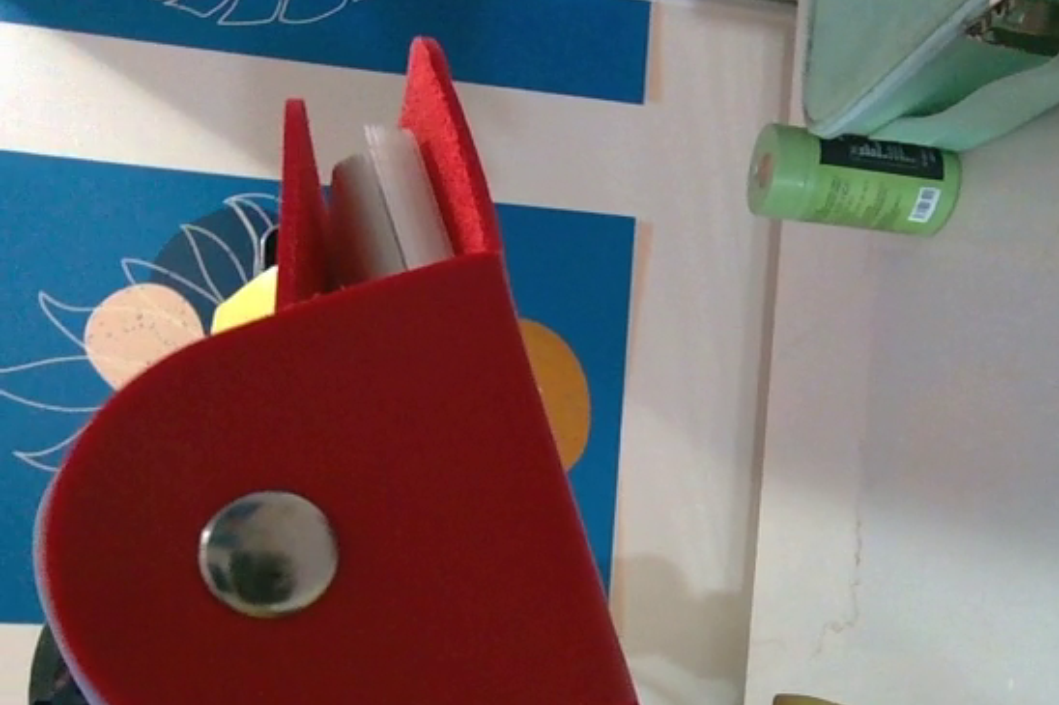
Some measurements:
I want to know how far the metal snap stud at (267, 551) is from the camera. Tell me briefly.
The metal snap stud at (267, 551) has a depth from the camera of 5.9cm.
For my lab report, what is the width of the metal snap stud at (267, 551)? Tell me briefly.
From the image, the width of the metal snap stud at (267, 551) is estimated at 1.0cm.
